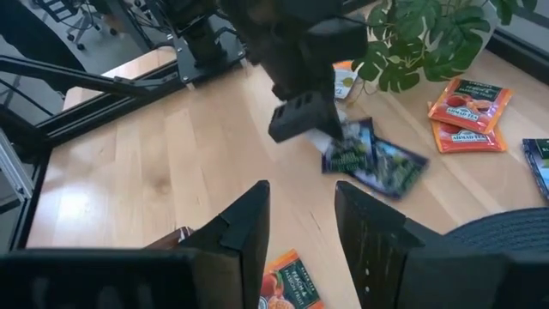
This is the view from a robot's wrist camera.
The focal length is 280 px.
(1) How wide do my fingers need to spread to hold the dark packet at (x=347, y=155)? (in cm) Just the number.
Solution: 5.3
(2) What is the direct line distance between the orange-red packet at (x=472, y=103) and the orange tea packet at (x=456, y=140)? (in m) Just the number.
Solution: 0.056
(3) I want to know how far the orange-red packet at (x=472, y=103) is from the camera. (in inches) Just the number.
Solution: 12.8
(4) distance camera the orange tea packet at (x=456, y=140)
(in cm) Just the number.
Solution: 30.9
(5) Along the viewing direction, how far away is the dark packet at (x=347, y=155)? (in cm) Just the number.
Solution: 33.8
